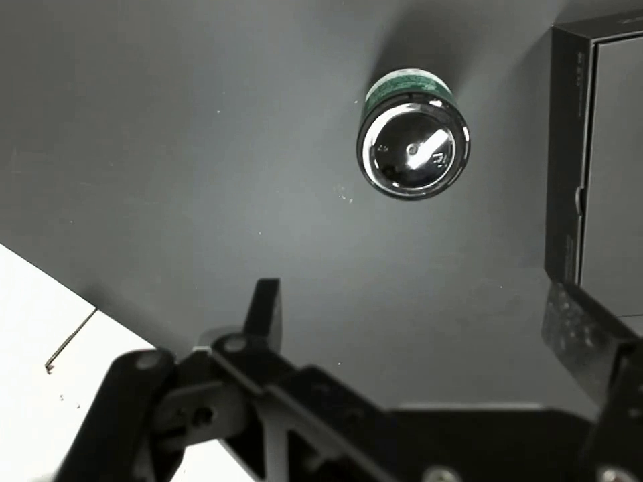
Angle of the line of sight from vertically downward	29°
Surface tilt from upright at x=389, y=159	87°
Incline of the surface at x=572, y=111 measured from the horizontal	89°
